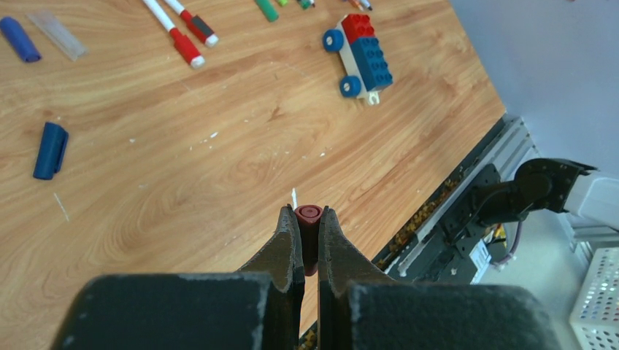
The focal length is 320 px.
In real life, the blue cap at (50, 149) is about 4 centimeters long.
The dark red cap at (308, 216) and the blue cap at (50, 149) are 21 centimeters apart.
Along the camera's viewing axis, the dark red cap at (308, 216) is 13 centimeters out.
